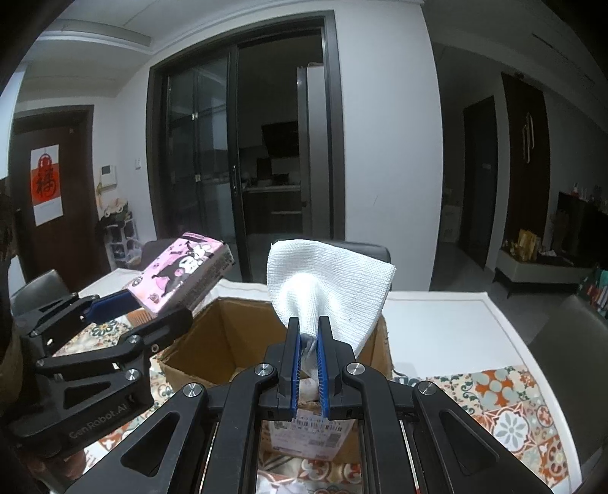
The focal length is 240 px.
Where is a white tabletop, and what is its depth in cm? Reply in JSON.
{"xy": [448, 327], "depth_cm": 43.9}
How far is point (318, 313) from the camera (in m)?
0.132
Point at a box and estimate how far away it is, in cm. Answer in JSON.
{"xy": [224, 338], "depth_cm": 33.8}
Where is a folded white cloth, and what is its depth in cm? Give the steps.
Location: (327, 289)
Opposite edges: (268, 293), (373, 328)
Apparent size = sqrt((373 - 268)^2 + (328 - 293)^2) = 111 px
Physical size: about 6.7 cm
Distance = focal length * physical size / apparent size = 240 * 6.7 / 111 = 14.5 cm
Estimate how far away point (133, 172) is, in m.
1.554
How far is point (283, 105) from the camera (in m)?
2.924
